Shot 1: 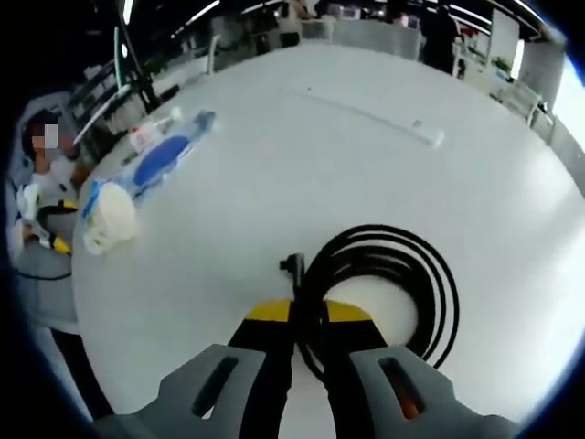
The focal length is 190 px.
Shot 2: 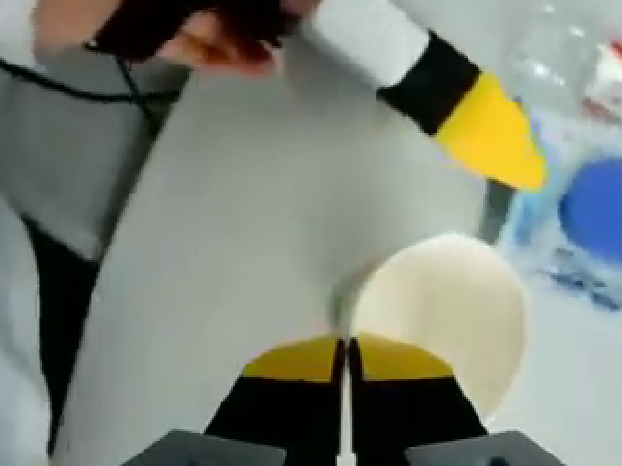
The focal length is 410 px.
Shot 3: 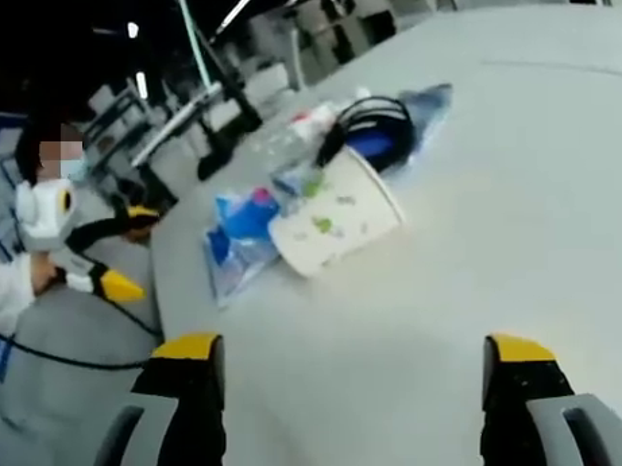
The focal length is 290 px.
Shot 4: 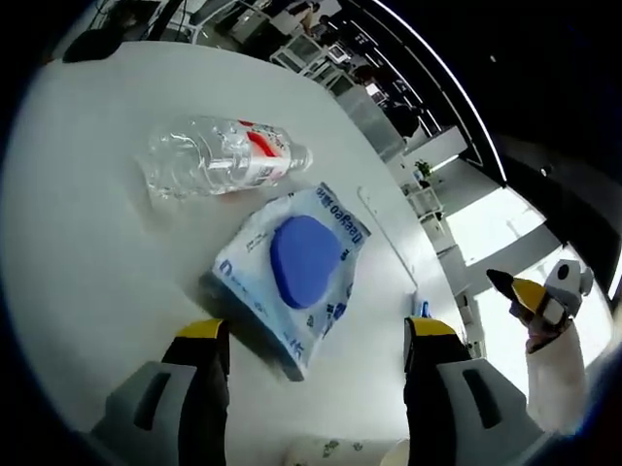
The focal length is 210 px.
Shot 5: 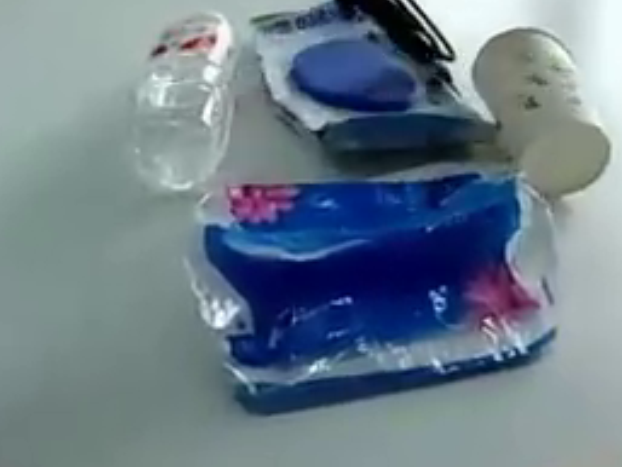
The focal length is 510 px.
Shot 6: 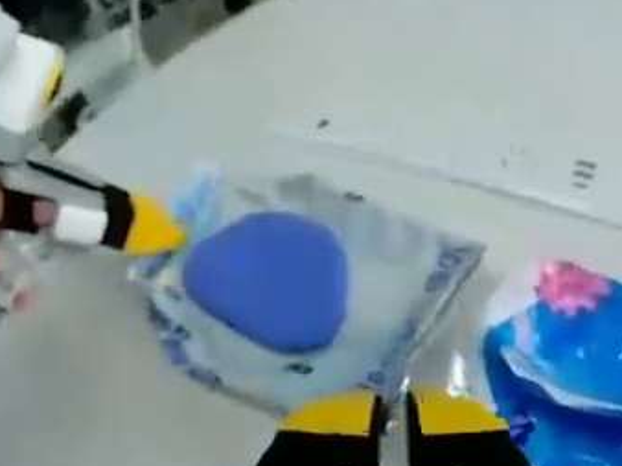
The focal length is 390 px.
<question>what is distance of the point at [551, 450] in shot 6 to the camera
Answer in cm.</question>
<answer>10.4cm</answer>
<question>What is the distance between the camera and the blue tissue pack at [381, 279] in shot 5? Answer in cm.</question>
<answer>19.3cm</answer>
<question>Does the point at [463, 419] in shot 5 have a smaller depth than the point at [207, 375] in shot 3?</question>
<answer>No</answer>
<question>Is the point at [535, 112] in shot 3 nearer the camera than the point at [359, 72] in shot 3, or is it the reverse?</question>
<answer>The point at [535, 112] in shot 3</answer>
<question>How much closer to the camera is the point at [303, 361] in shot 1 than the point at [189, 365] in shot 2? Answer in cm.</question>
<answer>10.5cm</answer>
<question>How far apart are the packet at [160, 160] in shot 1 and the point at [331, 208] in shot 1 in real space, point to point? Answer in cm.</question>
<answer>26.2cm</answer>
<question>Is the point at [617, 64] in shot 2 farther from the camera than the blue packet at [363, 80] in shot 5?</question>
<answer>No</answer>
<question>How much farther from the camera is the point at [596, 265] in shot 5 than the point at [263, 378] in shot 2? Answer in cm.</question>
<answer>12.9cm</answer>
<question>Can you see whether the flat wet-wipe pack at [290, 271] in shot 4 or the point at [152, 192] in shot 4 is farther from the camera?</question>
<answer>The flat wet-wipe pack at [290, 271] in shot 4</answer>
